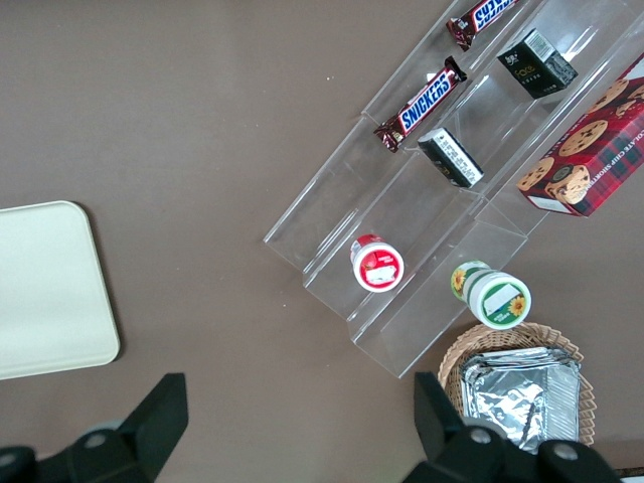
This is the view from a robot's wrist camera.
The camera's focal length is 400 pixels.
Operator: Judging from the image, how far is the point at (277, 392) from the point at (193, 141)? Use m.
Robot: 0.416 m
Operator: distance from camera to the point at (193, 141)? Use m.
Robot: 0.580 m
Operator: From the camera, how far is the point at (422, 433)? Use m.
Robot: 0.131 m
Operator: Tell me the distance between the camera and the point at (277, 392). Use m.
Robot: 0.653 m
